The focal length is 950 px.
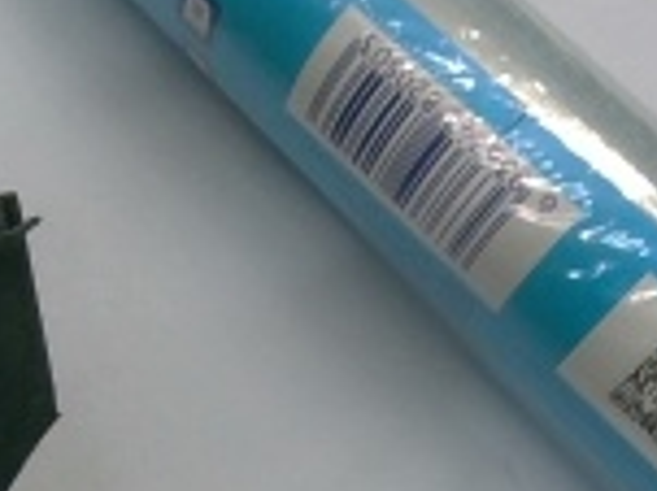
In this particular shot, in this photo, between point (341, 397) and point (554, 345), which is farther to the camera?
point (341, 397)

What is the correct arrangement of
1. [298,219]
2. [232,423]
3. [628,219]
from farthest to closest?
1. [298,219]
2. [232,423]
3. [628,219]

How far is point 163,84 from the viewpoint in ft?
0.78

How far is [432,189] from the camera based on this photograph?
0.583 ft

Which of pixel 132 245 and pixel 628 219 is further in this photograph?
pixel 132 245

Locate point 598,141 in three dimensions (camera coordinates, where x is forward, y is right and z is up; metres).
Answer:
(0.172, 0.049, 0.019)

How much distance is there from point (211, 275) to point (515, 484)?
0.08 metres

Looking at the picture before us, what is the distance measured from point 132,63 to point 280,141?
0.06m

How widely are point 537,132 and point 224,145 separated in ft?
0.28

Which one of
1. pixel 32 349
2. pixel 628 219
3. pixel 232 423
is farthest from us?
pixel 232 423

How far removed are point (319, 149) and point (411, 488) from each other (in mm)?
73

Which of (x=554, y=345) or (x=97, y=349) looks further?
(x=97, y=349)

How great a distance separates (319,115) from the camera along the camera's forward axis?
19.0 cm

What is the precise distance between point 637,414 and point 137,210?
0.12 meters

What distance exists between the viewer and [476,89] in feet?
0.58

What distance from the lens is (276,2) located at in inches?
7.52

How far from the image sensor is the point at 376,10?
184 millimetres

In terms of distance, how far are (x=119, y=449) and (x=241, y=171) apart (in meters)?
0.07

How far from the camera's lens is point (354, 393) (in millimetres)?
205

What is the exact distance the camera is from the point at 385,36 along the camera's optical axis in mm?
182

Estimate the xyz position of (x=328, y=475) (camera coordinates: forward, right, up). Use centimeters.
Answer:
(19.5, 0.0, -4.9)

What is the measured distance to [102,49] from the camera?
0.24m

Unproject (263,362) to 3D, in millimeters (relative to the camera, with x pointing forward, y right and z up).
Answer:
(206, -14, -26)
